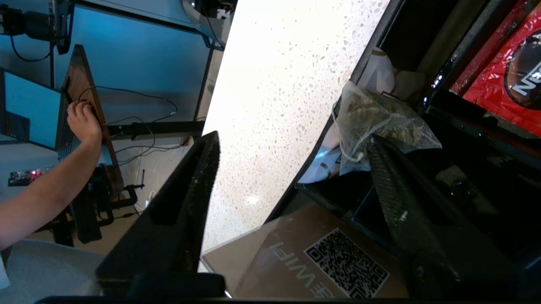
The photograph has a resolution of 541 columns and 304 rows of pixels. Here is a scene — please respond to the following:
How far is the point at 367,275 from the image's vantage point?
17.7 centimetres

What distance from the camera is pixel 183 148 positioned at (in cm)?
194.9

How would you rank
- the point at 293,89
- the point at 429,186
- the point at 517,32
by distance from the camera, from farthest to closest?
the point at 293,89 → the point at 517,32 → the point at 429,186

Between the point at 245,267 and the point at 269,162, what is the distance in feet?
0.63

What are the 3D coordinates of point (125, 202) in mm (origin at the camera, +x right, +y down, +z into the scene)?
(-521, 165, 973)

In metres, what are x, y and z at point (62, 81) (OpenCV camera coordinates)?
(-0.911, -0.326, 1.187)

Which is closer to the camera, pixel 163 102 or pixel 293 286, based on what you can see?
pixel 293 286

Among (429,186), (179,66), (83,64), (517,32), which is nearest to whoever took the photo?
(429,186)

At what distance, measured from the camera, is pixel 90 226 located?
0.84 meters

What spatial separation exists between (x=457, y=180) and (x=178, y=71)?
1.72 m

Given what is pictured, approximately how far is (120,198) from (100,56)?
81.9cm

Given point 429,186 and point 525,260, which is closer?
point 429,186

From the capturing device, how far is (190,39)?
160.4cm

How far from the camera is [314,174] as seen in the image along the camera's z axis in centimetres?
17.7

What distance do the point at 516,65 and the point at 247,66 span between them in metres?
0.26

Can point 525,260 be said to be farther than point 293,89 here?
No

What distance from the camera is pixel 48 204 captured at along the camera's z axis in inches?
27.15

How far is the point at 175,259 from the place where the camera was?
0.234 ft

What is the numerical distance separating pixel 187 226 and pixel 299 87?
23.6 cm

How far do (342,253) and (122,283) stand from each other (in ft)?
0.49

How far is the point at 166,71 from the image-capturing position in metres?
1.62

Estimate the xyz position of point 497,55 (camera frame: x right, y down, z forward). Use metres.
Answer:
(0.115, -0.051, 0.141)

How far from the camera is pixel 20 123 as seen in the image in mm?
1106
